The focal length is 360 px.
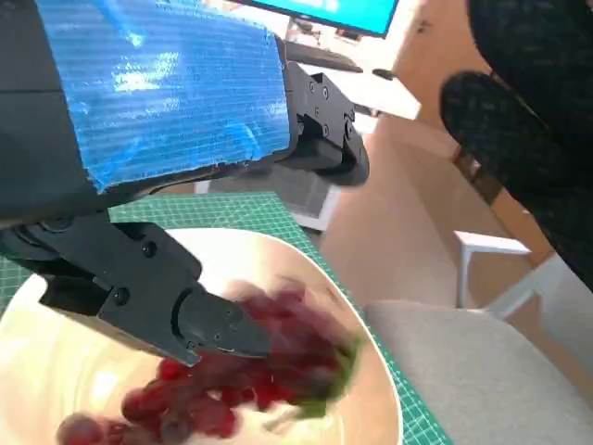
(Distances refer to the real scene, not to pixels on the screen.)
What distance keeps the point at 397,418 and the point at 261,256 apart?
0.170 m

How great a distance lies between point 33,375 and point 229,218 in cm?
26.8

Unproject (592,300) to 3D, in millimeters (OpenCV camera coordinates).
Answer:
(654, 167, 791)

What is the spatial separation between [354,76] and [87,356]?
1222mm

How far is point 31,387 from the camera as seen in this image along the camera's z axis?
0.660 ft

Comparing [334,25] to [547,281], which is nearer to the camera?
[547,281]

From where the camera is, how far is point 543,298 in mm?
873

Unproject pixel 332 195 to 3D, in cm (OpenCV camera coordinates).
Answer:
(18.0, -14.4, 177.5)

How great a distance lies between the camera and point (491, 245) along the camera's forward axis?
84.0 cm

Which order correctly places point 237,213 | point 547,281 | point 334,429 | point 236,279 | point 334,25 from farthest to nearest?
point 334,25 → point 547,281 → point 237,213 → point 236,279 → point 334,429

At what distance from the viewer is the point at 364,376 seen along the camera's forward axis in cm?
26.1

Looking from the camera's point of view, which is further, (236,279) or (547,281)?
(547,281)

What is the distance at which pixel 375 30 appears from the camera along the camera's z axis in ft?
4.015

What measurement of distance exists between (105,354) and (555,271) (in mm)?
946

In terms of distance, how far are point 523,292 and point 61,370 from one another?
3.250ft

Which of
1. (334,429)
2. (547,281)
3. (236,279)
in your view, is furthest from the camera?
(547,281)

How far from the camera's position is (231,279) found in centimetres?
33.3

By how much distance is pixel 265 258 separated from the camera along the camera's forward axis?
0.333 meters

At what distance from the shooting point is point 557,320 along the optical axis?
856mm

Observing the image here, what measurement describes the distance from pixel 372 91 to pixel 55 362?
1137mm

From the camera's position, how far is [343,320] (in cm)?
29.3

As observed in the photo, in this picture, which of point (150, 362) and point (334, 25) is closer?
point (150, 362)

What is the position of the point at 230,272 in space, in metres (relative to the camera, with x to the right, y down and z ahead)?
(-0.059, 0.043, 0.332)
